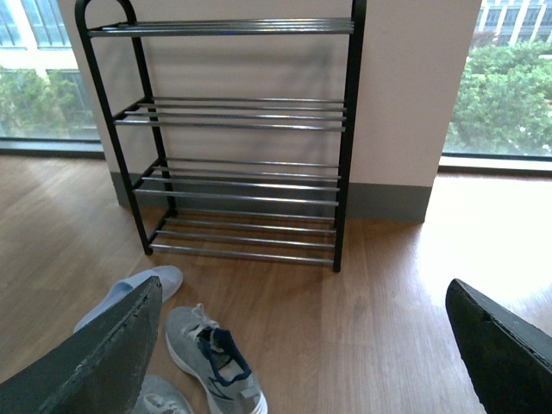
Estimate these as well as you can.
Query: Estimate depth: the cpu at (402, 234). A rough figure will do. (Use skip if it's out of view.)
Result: skip
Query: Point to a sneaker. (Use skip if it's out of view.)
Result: (211, 357)
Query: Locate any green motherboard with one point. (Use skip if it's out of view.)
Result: skip
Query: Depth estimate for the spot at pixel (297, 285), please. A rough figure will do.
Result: 800 millimeters
